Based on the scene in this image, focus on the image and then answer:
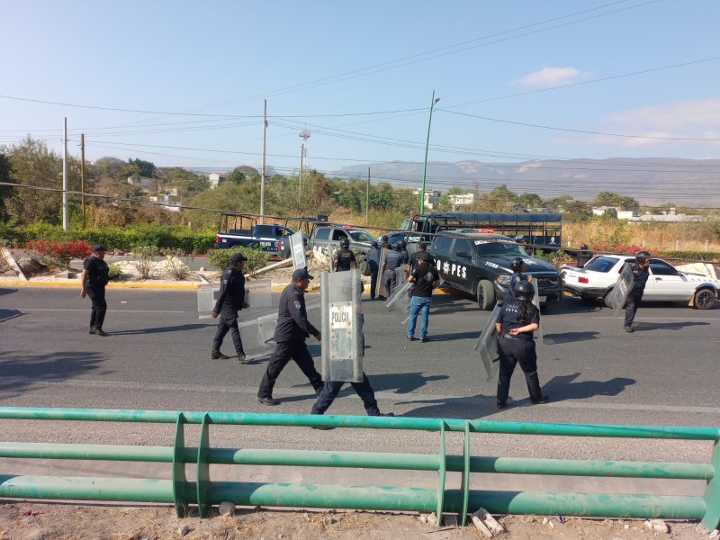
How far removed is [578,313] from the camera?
45.2 ft

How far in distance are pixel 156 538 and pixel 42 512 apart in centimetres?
96

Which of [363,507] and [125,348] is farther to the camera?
[125,348]

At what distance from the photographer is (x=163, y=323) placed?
11.8 metres

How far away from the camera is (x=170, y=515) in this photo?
408 centimetres

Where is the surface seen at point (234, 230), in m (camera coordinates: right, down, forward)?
(-6.17, -1.93, 28.30)

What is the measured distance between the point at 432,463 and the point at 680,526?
1.79m

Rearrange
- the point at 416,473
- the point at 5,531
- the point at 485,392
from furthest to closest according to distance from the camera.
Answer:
the point at 485,392 > the point at 416,473 > the point at 5,531

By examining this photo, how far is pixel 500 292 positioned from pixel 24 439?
998 centimetres

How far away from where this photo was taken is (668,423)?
6.43 meters

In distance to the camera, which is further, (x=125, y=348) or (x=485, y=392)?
(x=125, y=348)

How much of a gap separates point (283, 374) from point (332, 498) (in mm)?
4389

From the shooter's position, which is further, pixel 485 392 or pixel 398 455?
pixel 485 392

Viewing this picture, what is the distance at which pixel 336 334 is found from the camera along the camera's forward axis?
221 inches

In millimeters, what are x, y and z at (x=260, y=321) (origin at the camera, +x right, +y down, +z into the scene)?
(-1488, 774, 8609)

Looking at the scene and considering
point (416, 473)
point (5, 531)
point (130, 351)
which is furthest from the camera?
point (130, 351)

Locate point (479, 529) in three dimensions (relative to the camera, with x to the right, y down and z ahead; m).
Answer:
(0.81, 1.76, 3.89)

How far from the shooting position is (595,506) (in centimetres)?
395

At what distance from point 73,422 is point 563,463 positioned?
17.1 feet

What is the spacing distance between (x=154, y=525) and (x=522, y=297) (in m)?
4.62

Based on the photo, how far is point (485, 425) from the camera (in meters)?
3.92

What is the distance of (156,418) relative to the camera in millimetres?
4031

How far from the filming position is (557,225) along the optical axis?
1069 inches
